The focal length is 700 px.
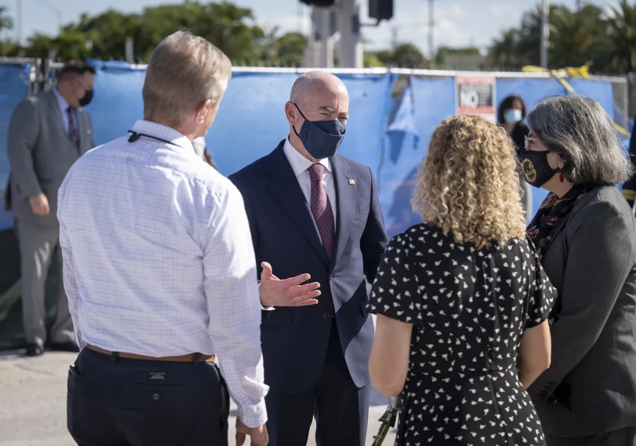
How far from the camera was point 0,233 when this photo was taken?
22.6ft

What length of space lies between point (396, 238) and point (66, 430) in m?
3.24

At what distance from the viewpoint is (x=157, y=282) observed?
2.01 meters

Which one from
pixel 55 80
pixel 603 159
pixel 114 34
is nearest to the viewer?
pixel 603 159

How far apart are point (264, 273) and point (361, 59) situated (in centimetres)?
775

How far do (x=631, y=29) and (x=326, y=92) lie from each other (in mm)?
47158

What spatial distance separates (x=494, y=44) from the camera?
6675 cm

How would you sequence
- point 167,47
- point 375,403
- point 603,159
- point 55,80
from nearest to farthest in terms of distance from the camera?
point 167,47
point 603,159
point 375,403
point 55,80

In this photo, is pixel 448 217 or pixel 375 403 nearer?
pixel 448 217

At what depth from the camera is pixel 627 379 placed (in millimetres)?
2617

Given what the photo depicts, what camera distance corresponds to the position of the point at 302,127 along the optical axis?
2.93 meters

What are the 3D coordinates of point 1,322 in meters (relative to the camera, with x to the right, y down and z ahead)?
(-2.99, 0.95, 6.59)

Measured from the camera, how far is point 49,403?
4.84 m

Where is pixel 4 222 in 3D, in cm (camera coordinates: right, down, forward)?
(-307, -1, 683)

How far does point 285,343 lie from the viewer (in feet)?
9.09

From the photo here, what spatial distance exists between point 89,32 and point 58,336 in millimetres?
68416

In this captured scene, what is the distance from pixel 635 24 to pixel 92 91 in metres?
46.1

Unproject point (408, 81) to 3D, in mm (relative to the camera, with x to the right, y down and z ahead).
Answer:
(965, -1507, 7406)

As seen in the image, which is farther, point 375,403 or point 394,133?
point 394,133

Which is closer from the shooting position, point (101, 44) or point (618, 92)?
point (618, 92)

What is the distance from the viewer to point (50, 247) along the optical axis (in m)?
5.88

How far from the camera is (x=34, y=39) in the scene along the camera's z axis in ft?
205

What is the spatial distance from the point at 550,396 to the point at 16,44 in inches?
2995
